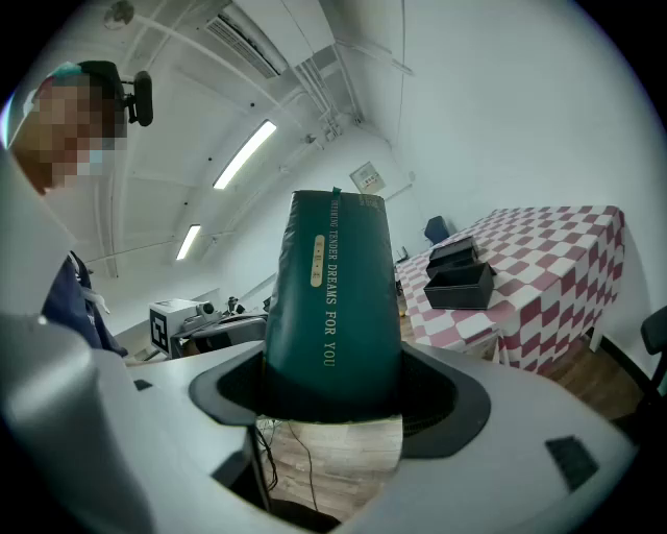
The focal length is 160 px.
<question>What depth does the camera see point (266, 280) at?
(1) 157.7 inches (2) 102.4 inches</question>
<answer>(1)</answer>
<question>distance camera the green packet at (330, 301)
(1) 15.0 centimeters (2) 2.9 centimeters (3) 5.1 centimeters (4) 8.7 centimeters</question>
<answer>(4)</answer>
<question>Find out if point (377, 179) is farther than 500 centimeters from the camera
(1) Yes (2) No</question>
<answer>(2)</answer>
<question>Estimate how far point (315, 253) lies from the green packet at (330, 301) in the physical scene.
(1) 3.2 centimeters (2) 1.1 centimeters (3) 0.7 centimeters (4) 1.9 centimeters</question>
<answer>(1)</answer>
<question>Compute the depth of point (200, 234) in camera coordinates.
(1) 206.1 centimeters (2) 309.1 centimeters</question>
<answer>(2)</answer>
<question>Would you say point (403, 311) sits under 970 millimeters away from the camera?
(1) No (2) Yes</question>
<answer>(1)</answer>
